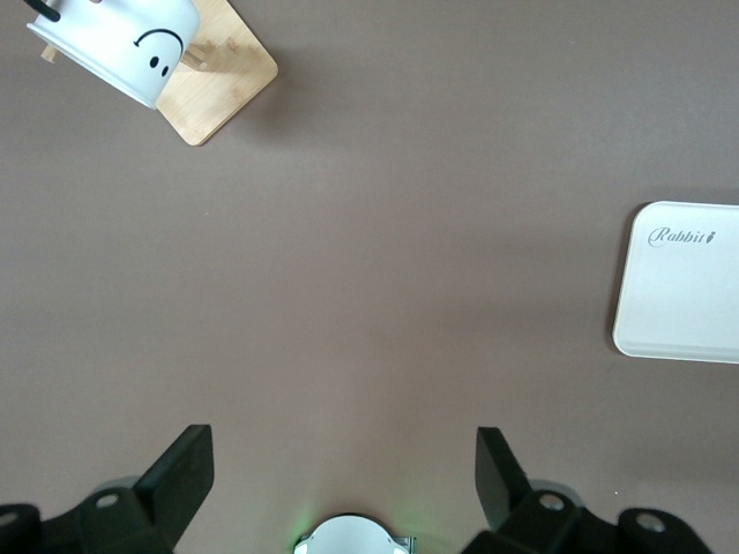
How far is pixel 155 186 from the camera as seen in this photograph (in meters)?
0.629

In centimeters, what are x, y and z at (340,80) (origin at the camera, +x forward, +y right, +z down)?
(58.9, -4.4, -26.7)

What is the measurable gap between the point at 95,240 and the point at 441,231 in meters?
0.503

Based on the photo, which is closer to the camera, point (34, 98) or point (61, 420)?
point (34, 98)

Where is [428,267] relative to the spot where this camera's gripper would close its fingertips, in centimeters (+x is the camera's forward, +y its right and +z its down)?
(47.2, 8.9, -8.3)

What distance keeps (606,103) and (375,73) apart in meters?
0.305

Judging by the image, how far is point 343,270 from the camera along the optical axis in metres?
0.643

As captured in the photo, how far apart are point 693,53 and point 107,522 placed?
741 millimetres

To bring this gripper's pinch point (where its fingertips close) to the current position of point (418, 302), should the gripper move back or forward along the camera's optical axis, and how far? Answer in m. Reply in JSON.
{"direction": "forward", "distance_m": 0.483}

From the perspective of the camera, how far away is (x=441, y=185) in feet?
2.008

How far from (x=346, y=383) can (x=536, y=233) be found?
0.351 meters

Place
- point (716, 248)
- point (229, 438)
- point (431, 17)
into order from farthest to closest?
point (229, 438) > point (716, 248) > point (431, 17)

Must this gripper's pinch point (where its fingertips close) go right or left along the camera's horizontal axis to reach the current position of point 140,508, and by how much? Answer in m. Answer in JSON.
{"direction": "left", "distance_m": 0.043}

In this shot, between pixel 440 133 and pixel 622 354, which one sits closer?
pixel 440 133

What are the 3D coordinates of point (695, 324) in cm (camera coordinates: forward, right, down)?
(63.1, 45.9, 6.1)

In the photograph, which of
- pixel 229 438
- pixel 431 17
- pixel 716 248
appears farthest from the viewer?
pixel 229 438

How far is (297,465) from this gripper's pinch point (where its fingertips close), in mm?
606

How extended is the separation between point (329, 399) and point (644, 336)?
0.471 meters

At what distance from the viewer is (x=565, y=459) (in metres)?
0.689

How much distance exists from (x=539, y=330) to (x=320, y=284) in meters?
0.325

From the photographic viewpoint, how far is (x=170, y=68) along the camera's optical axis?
0.359m

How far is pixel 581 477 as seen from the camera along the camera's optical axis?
27.33 inches

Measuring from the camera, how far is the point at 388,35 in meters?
0.575

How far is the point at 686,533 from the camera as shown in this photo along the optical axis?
0.093 m

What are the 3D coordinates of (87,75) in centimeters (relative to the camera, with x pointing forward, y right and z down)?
(60.1, -38.8, -28.0)

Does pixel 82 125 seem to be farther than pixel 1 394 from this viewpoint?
No

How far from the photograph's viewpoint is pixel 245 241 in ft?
2.100
